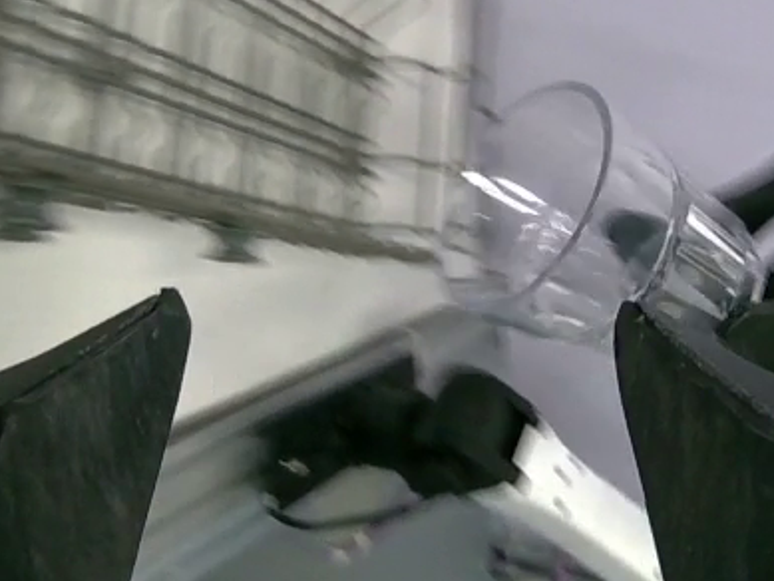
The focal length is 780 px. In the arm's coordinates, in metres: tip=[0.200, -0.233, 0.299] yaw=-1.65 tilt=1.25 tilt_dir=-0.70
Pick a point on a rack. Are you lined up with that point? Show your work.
Rack: at (195, 16)
Going straight down, the gripper lands: left of the picture
Error right in the picture ≈ 0.215 m
Error up in the picture ≈ 0.142 m
Picture right, in the arm's axes = (cos(yaw), sin(yaw)) = (cos(-1.65), sin(-1.65)) = (-0.079, -0.997)
Picture up, in the arm's axes = (-sin(yaw), cos(yaw)) = (0.997, -0.079)
Move = error right × picture right + error up × picture up = 0.215 × (-0.079, -0.997) + 0.142 × (0.997, -0.079) = (0.125, -0.226) m
Goal = tip + move = (0.200, -0.233) + (0.125, -0.226) = (0.325, -0.459) m
Distance to move = √(0.125² + (-0.226)²) = 0.258 m
Lined up (within 0.02 m)? 0.258 ≥ 0.02, so no
